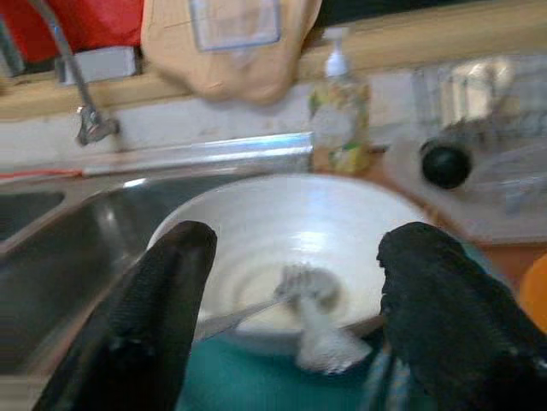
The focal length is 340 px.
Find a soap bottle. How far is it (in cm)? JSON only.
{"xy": [338, 100], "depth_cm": 43.5}
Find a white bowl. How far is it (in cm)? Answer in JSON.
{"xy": [274, 222], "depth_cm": 27.0}
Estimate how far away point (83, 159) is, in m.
0.680
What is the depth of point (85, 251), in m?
0.537
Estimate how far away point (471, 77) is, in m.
0.426
